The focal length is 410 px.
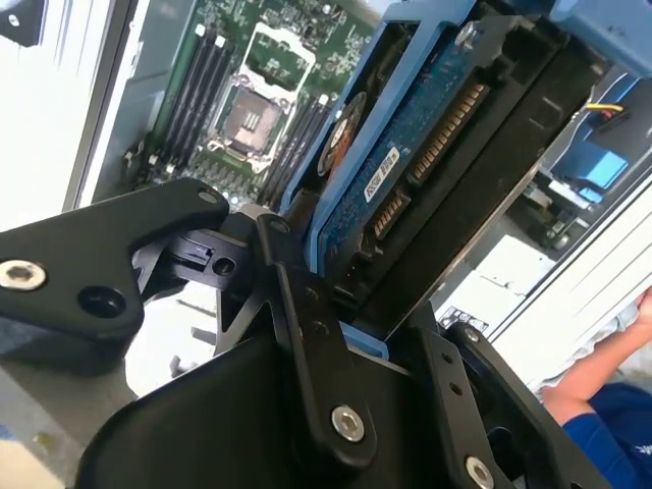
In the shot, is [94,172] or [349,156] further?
[94,172]

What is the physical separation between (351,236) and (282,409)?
52 mm

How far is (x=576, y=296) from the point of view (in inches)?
15.19

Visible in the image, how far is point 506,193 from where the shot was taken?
3.53 inches

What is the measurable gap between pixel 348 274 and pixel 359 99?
0.081m

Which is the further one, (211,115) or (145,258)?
(211,115)

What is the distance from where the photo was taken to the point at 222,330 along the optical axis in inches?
4.19

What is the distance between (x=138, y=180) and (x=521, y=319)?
1.467 feet

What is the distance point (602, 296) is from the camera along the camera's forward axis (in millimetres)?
386

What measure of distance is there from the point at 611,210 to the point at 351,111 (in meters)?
0.301

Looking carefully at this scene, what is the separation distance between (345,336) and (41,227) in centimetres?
7.2

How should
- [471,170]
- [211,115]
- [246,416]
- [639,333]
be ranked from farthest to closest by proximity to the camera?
[639,333], [211,115], [471,170], [246,416]

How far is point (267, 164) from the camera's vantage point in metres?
0.474

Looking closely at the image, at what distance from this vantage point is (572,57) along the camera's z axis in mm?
79

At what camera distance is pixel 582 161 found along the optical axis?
0.344m

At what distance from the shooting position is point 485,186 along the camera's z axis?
91 mm

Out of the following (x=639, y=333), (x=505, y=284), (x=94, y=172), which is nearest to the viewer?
(x=94, y=172)

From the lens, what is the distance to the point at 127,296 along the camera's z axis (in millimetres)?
70

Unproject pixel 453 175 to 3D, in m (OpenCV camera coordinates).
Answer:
(0.030, -0.015, 0.092)

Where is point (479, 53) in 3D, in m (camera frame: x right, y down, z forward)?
(0.034, -0.042, 0.088)

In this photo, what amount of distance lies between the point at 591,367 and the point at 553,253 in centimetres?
69.6

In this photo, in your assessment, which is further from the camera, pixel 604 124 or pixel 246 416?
pixel 604 124

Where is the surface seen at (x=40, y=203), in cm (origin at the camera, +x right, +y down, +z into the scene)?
(-36.9, -5.1, 51.9)
